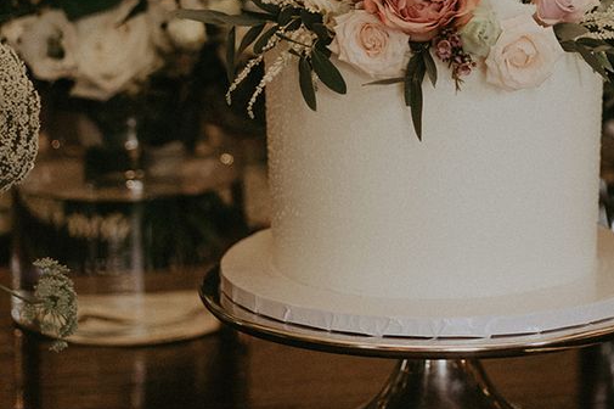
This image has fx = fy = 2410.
how wide the glass vase located at (128,219) is?
[1] 0.10 meters [2] 0.17 meters
Answer:
[2]
What is the depth value of the two tier wedding cake located at (435,65)?
[1] 2.33 meters [2] 1.45 meters [3] 3.74 meters
Answer:
[2]
Estimate the distance between the camera and the glass vase located at (128,219).
[1] 0.89 meters [2] 1.27 meters [3] 1.81 meters
Answer:
[3]
What's the 3D distance the glass vase located at (128,219) to the flower arrangement on cake located at (423,10)?
[1] 0.75 meters [2] 0.48 meters
Answer:
[2]
Range to the flower arrangement on cake located at (423,10)?
[1] 1.41 meters [2] 0.66 meters
Answer:
[1]
